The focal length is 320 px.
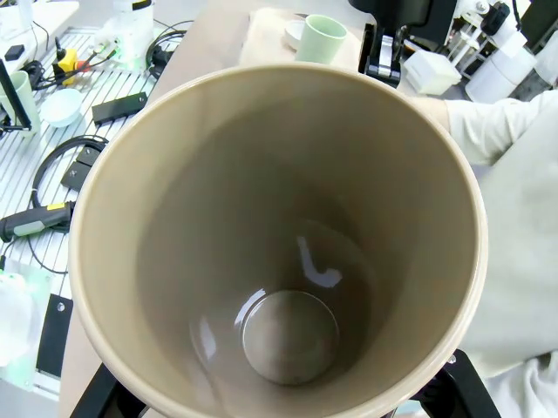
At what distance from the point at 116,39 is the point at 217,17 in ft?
0.965

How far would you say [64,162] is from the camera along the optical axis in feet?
1.951

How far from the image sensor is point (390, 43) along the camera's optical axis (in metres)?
0.209

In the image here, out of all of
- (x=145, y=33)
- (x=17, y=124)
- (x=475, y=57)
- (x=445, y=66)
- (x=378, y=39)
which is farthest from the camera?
(x=475, y=57)

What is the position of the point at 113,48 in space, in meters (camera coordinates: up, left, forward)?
(0.474, 0.476, 0.711)

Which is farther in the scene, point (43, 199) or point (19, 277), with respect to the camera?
point (43, 199)

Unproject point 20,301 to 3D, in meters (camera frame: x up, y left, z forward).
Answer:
(-0.155, 0.477, 0.417)

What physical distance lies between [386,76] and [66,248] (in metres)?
0.614

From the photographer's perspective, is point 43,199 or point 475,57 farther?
point 475,57

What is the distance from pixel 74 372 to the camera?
1.064 ft

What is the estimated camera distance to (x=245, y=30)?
72.5 centimetres

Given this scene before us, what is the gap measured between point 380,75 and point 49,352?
63.6 centimetres

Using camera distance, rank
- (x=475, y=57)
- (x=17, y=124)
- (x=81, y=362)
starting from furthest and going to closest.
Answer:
(x=475, y=57)
(x=17, y=124)
(x=81, y=362)

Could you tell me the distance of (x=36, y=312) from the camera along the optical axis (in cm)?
43.8

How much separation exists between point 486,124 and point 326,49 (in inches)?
12.53

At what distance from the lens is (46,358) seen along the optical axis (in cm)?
41.1

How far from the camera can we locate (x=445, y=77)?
2165 mm

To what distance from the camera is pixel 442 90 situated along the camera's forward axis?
7.698ft

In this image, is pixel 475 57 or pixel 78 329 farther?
pixel 475 57

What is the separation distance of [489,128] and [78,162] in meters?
0.810

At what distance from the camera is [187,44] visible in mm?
649

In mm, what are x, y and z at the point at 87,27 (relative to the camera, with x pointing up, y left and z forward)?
(657, 677, 804)

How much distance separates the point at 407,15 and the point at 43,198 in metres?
0.718
